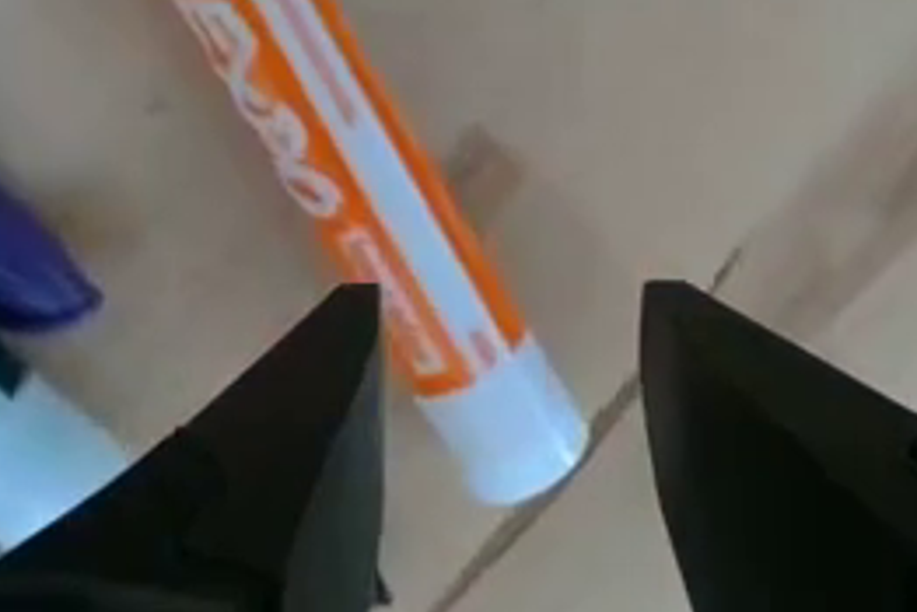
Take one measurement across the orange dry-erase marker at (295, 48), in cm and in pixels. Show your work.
True span: about 1.6 cm
Endpoints: (229, 90), (342, 20)
Span in pixels = sqrt((342 - 229)^2 + (90 - 20)^2) = 133 px
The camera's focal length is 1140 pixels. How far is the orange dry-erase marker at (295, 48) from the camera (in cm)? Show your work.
Depth = focal length * true span / span in pixels = 1140 * 1.6 / 133 = 13.7 cm
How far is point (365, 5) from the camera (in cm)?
15.2
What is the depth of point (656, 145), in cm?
16.5
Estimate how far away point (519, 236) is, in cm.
16.2
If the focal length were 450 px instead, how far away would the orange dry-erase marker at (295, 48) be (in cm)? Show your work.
Depth = focal length * true span / span in pixels = 450 * 1.6 / 133 = 5.4 cm
